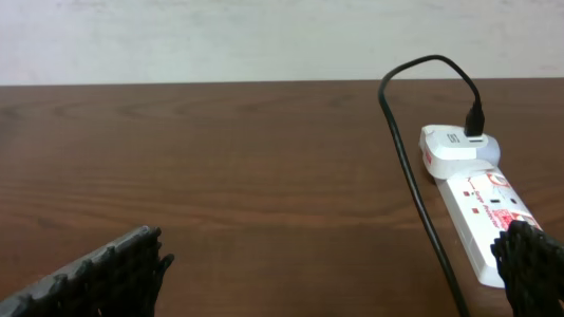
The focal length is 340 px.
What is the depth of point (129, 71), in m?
0.603
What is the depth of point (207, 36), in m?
0.570
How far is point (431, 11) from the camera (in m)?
0.550
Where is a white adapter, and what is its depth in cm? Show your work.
Position in the image: (484, 203)
Endpoints: (450, 213), (510, 185)
Span in the image = sqrt((510 - 450)**2 + (213 - 185)**2) = 66 px
Real span ~ 6.5 cm
Distance from the camera = focal length * real span / span in the image = 340 * 6.5 / 66 = 33.5 cm
